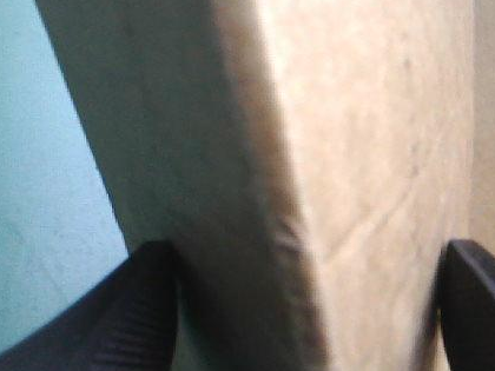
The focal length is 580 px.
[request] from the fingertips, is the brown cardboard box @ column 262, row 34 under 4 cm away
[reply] No
